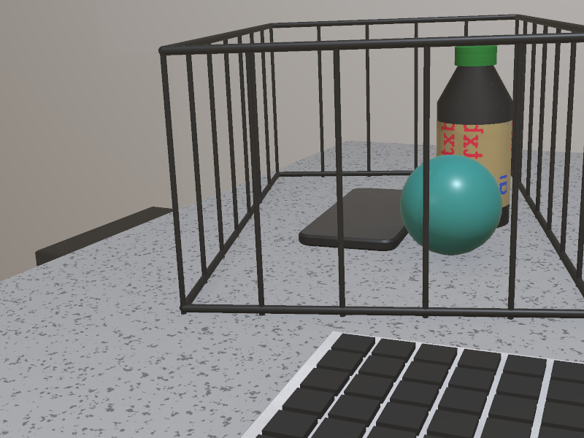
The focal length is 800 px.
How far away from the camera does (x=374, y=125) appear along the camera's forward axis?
2438 mm

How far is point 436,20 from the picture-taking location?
726 millimetres

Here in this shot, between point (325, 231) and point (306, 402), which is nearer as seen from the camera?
point (306, 402)

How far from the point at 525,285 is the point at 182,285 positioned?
20.2cm

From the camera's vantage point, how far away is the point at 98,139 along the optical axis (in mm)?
2883

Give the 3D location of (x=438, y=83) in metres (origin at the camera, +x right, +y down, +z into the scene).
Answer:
(0.427, -0.395, 2.326)

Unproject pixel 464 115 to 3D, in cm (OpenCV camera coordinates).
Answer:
(12.3, -7.4, 56.8)

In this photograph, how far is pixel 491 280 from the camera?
48.4 cm

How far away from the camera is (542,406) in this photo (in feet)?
1.011

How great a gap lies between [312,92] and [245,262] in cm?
200.6

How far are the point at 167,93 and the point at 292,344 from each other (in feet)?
0.479

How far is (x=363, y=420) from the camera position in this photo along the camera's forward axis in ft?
0.977

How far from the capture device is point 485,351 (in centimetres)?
35.0

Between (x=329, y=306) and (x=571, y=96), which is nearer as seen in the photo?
(x=329, y=306)

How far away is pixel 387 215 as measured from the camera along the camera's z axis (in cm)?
60.5

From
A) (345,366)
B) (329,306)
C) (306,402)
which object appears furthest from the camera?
(329,306)

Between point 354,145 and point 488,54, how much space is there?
381 mm
